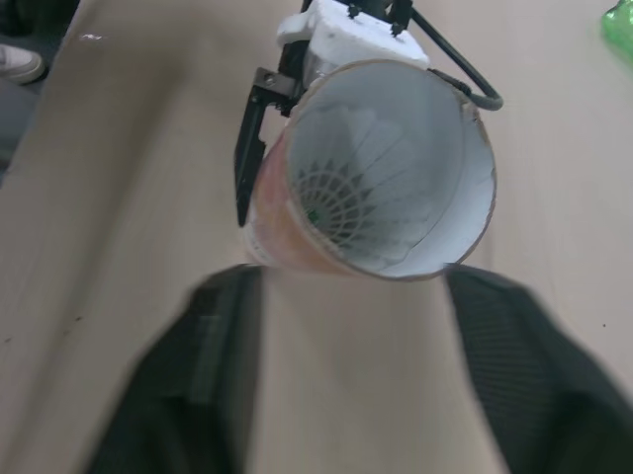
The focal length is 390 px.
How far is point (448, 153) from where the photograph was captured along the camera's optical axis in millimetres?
138

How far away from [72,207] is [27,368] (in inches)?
3.29

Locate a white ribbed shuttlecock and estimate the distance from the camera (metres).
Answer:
[341, 193], 0.182 metres

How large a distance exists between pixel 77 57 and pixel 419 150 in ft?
0.758

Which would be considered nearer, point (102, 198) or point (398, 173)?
point (398, 173)

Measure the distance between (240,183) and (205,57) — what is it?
0.123 m

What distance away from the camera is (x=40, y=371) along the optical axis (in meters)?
0.179

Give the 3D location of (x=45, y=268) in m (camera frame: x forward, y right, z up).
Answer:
(0.195, -0.139, -0.014)

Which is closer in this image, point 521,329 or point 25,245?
point 521,329

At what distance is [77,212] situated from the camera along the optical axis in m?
0.209

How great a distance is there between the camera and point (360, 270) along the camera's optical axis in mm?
102

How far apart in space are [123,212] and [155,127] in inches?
2.40

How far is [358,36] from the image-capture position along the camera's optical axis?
0.491 ft

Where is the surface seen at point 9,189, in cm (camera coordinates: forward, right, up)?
(20.3, -16.4, 2.8)

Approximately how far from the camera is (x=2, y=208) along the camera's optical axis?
0.198 metres

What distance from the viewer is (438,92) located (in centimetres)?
12.4

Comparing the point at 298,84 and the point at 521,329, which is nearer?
the point at 521,329

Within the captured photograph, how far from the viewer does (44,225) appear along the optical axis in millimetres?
202
